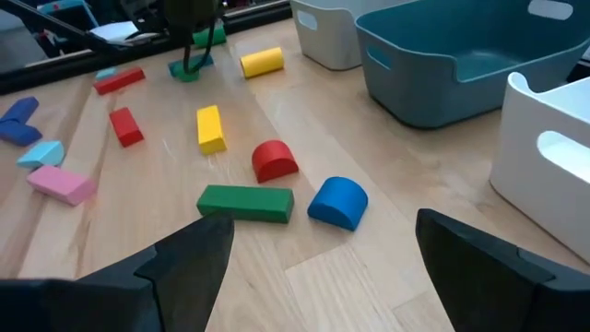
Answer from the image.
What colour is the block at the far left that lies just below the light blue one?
Pink
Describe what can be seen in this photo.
Colourful toy blocks in several shapes are scattered across a light wooden surface. Plastic bins with cut-out handles stand at the upper right, and two dark gripper fingers reach in from the bottom of the view.
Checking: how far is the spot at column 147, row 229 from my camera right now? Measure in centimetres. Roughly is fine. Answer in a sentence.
The spot at column 147, row 229 appears at a camera distance of 24 cm.
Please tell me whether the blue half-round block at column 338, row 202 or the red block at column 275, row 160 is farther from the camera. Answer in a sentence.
Seen from the camera, of the blue half-round block at column 338, row 202 and the red block at column 275, row 160 the further one is the red block.
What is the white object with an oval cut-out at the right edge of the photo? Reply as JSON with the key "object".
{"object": "plastic bin"}
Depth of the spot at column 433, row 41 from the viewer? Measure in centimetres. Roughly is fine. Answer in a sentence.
From where the picture was taken, the spot at column 433, row 41 is about 36 cm away.
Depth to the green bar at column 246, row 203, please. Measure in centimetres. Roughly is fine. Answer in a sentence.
The distance from the camera to the green bar at column 246, row 203 is 23 cm.
